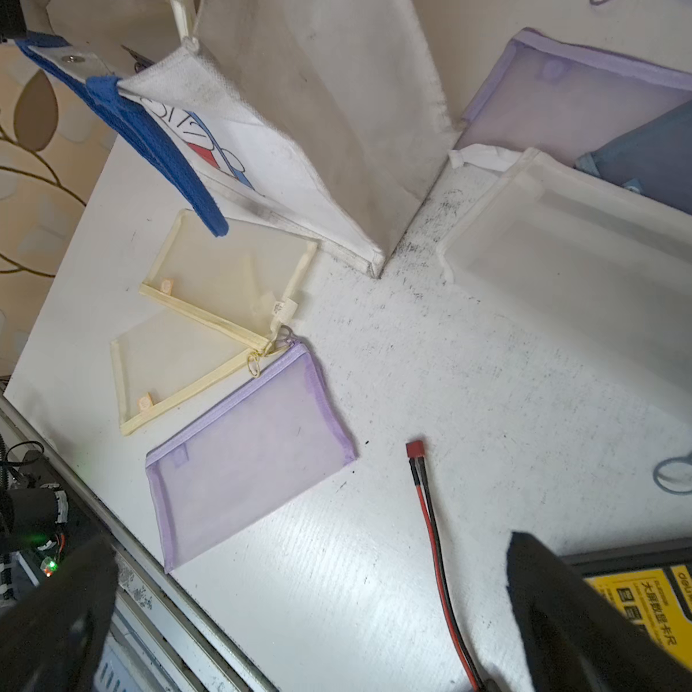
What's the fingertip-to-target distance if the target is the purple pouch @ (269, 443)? 282 mm
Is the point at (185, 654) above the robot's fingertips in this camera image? no
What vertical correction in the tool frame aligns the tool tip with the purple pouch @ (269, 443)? down: 161 mm
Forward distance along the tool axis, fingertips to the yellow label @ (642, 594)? 73 mm
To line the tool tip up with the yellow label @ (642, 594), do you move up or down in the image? down
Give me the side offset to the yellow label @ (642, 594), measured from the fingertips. right: 189 mm
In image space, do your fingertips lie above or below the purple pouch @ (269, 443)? below
